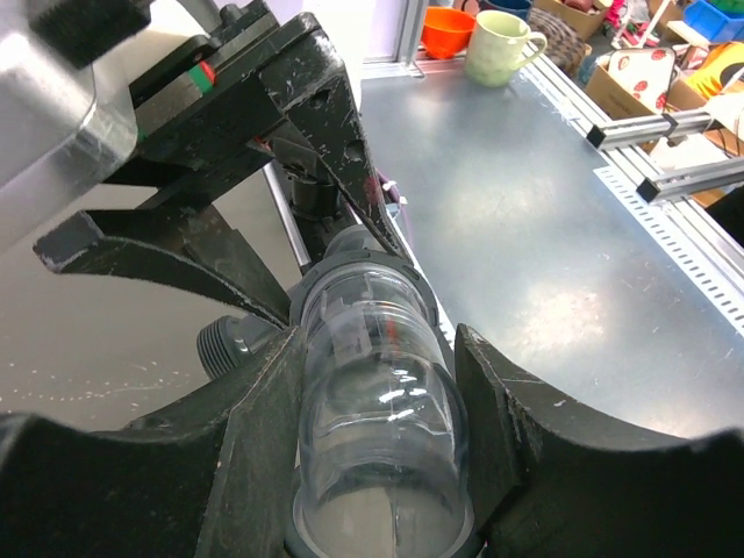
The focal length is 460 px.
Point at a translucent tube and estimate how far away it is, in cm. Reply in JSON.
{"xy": [384, 423], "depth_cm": 11.4}
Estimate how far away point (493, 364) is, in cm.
10.9
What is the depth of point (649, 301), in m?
0.544
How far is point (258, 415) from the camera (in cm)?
9.3
